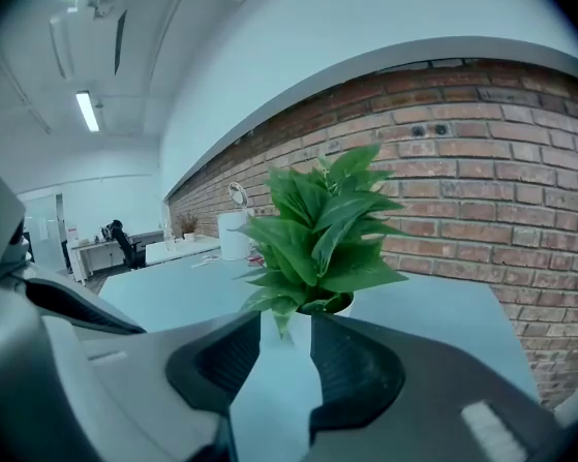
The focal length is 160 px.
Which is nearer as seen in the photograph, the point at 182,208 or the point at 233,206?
the point at 233,206

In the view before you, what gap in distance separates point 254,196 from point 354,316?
0.76m

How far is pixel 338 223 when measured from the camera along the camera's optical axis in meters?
0.14

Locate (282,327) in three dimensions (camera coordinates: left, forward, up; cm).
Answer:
(0.6, 14.4, -9.9)

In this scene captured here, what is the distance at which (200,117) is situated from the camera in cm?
97.8

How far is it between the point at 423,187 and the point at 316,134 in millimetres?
416

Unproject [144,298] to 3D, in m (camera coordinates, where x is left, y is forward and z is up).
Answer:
(0.436, 0.339, -0.200)

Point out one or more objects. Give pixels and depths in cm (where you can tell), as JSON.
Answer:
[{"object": "leafy potted plant", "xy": [324, 229], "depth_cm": 15.3}, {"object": "brick wall", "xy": [487, 162]}, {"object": "pale blue table", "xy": [445, 312]}, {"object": "white kettle", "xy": [231, 234]}]

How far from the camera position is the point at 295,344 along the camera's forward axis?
0.21 m

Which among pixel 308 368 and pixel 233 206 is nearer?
pixel 308 368

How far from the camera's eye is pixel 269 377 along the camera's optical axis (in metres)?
0.16

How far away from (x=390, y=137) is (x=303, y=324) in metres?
0.54

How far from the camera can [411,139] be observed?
0.36m

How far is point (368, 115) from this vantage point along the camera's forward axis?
42.0 cm

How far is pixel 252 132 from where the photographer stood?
31.15 inches

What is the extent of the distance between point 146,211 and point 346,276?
4138 mm

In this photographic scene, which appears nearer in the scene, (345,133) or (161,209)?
(345,133)

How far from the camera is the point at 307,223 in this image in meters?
0.16
